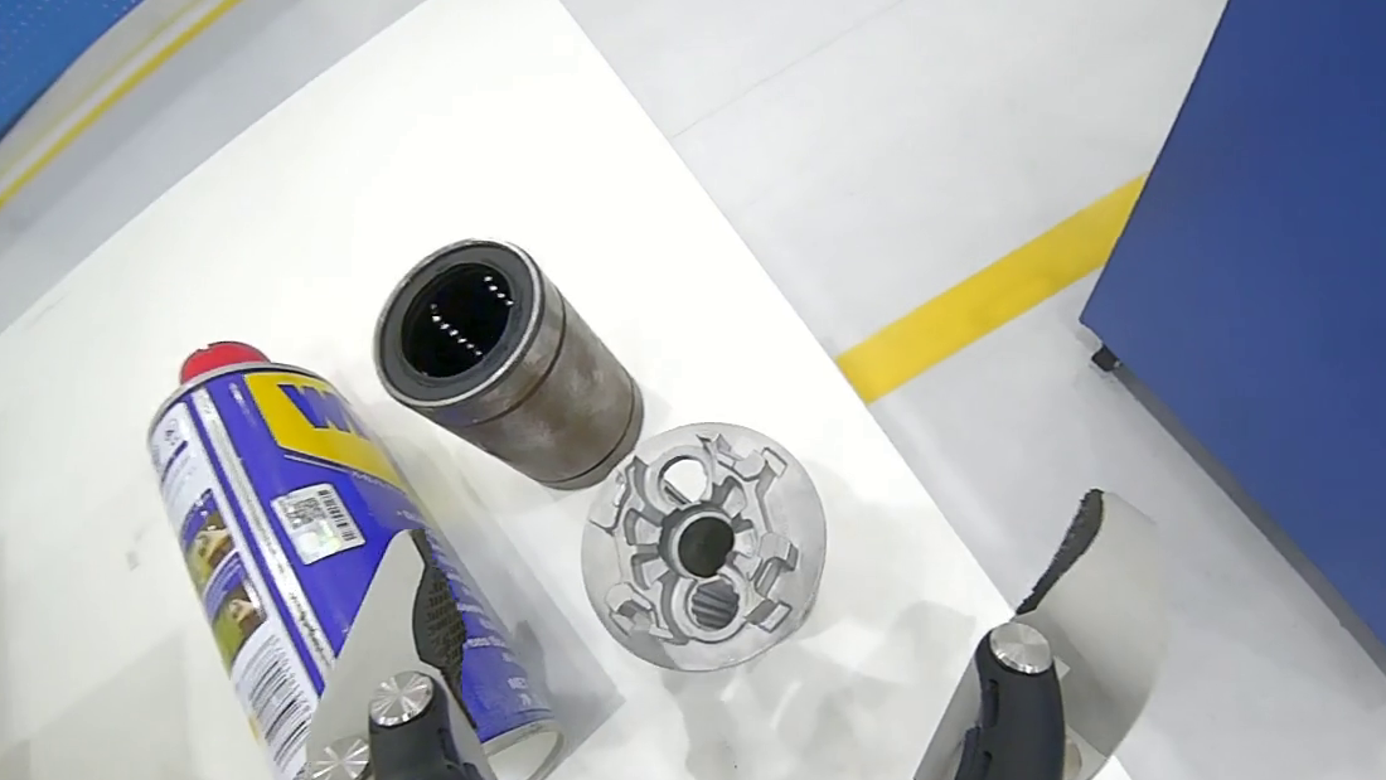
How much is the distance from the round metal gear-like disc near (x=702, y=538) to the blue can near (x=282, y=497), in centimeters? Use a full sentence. The round metal gear-like disc near (x=702, y=538) and the blue can near (x=282, y=497) are 11.6 centimeters apart.
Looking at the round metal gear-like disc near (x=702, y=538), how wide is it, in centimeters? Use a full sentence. The round metal gear-like disc near (x=702, y=538) is approximately 5.4 centimeters in width.
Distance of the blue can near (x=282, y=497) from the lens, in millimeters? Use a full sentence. In camera coordinates, the blue can near (x=282, y=497) has a depth of 164 millimeters.
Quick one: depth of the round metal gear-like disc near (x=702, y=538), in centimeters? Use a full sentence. The round metal gear-like disc near (x=702, y=538) lies at roughly 14.8 centimeters from the camera.
